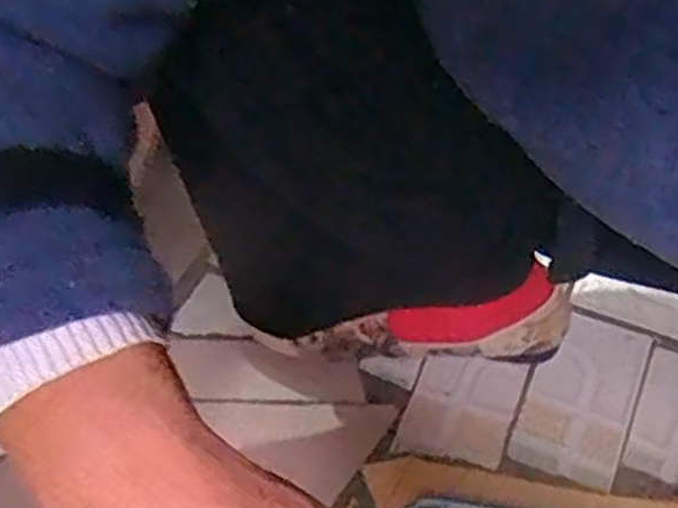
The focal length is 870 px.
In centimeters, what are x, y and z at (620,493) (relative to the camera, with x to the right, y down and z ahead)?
(19.5, 16.5, 57.9)

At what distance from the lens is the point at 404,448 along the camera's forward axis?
61.1 centimetres

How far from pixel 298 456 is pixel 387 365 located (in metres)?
0.097

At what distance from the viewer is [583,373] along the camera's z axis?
0.643 m

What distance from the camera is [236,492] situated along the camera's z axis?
0.818ft

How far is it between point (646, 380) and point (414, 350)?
18.0 cm

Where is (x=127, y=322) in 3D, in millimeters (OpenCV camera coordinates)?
(-62, 21, 262)

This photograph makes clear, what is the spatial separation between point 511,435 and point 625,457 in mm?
82

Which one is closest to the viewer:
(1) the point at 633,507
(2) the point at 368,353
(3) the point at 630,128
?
(3) the point at 630,128

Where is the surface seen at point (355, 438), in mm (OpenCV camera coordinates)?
(12, 133, 616)

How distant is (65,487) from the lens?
0.816 feet

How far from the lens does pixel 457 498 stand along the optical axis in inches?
22.45

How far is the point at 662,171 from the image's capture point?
23.1 centimetres

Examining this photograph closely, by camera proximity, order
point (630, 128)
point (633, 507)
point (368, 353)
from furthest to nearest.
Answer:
point (368, 353) > point (633, 507) > point (630, 128)

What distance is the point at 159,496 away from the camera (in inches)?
9.57

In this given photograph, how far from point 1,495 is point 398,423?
0.898 ft

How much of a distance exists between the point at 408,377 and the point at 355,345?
52 mm

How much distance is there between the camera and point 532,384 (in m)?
0.636

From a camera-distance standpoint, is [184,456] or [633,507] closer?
[184,456]

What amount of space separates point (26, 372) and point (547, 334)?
441mm

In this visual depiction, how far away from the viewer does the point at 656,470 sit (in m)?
0.593

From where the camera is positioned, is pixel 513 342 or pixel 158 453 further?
pixel 513 342
